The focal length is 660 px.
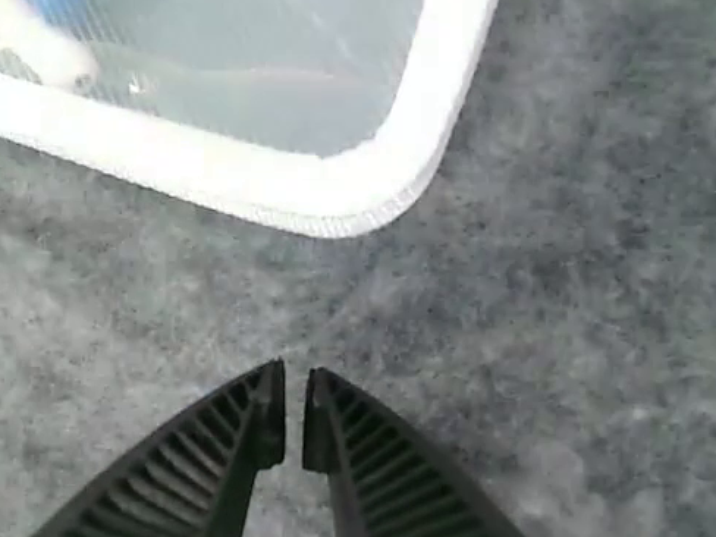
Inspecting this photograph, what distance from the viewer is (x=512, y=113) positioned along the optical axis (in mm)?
168

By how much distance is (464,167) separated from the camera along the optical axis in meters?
0.168

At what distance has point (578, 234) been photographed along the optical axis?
16.3 cm

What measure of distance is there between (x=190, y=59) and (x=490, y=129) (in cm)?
8.2

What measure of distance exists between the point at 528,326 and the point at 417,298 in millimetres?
27

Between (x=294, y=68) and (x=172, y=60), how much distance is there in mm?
34

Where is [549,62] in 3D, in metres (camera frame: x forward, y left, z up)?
(0.169, -0.048, 0.052)

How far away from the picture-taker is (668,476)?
0.153m

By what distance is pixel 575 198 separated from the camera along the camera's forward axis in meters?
0.164

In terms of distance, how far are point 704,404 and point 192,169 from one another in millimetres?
129

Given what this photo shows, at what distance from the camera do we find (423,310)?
165mm

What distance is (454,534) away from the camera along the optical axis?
0.095m

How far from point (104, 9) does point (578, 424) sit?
164 millimetres

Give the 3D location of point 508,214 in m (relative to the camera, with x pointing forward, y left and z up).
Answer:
(0.165, -0.037, 0.013)

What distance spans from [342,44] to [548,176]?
0.063 meters

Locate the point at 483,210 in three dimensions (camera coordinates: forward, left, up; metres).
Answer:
(0.166, -0.031, 0.014)

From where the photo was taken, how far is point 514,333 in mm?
161

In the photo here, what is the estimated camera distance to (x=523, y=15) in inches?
6.74
